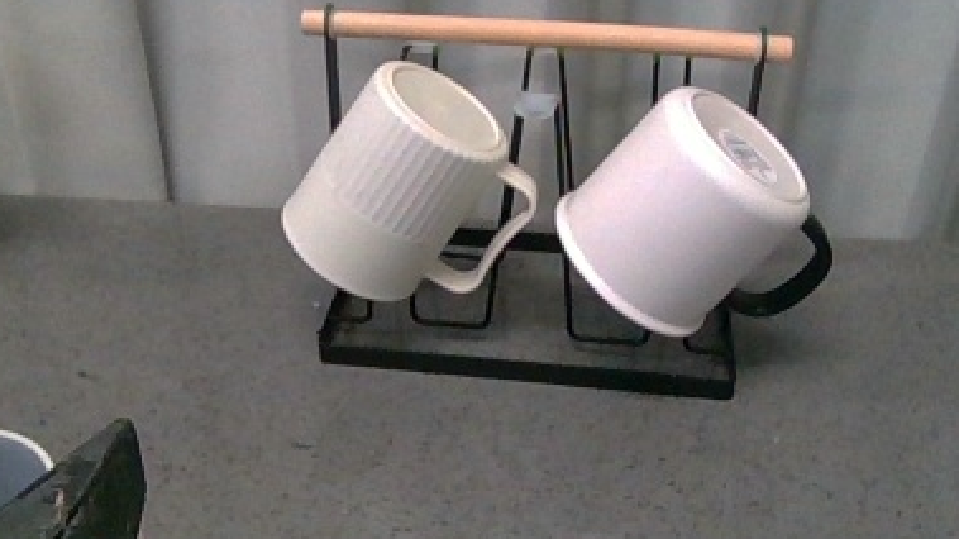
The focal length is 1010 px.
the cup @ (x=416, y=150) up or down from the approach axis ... down
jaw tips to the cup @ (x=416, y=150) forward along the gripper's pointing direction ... 13.6 inches
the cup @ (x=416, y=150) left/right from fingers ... 1.1 inches to the left
